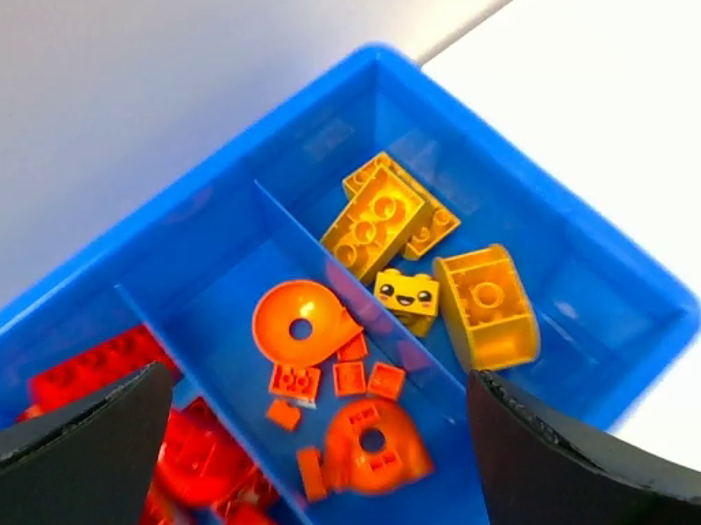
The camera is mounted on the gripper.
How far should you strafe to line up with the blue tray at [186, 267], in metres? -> Left: 0.074 metres.
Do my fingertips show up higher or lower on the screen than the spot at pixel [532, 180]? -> Lower.
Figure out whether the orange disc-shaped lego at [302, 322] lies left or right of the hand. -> Left.
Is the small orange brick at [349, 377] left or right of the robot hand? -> Right.
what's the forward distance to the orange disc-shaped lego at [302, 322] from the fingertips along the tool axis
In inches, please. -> ~3.9 inches.
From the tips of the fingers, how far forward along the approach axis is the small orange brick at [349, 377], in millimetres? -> ~71 millimetres.
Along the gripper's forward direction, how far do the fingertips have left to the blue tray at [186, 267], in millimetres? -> ~112 millimetres.
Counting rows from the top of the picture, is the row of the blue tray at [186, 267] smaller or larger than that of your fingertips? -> Smaller.
